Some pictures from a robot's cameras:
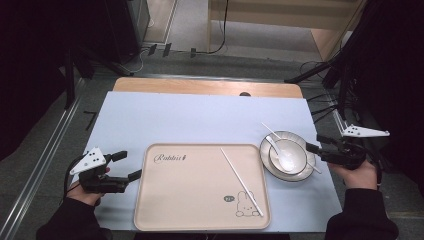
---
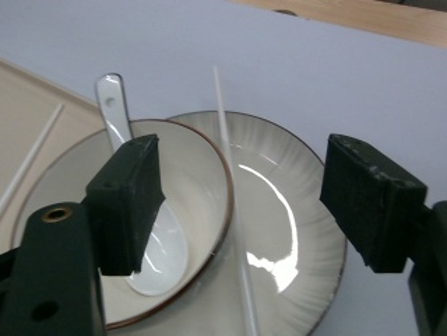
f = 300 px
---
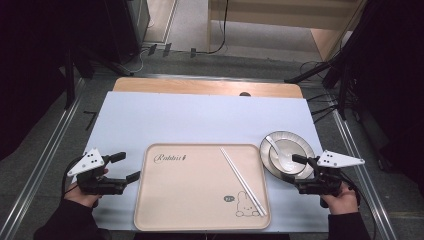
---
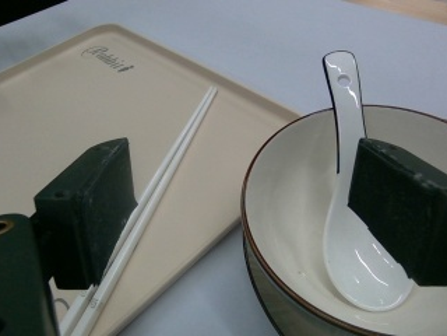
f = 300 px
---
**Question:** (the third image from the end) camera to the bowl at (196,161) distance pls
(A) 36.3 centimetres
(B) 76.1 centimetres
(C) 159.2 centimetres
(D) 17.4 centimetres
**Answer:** (D) 17.4 centimetres

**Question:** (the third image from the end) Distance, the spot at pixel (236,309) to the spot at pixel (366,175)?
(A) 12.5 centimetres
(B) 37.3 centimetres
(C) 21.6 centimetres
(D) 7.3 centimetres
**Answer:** (A) 12.5 centimetres

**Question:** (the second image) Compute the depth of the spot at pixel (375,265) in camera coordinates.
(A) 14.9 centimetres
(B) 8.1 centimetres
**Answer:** (B) 8.1 centimetres

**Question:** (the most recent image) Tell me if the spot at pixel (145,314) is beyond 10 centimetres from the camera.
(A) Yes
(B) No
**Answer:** (A) Yes

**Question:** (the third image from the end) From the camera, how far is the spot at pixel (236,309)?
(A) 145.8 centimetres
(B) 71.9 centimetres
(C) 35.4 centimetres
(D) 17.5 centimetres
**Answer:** (D) 17.5 centimetres

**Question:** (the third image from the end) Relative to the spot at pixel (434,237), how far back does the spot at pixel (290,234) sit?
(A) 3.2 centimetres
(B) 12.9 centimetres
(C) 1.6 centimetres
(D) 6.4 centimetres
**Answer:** (B) 12.9 centimetres

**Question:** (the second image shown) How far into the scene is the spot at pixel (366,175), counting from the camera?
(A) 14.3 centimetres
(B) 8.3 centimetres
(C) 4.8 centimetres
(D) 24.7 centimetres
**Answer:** (B) 8.3 centimetres

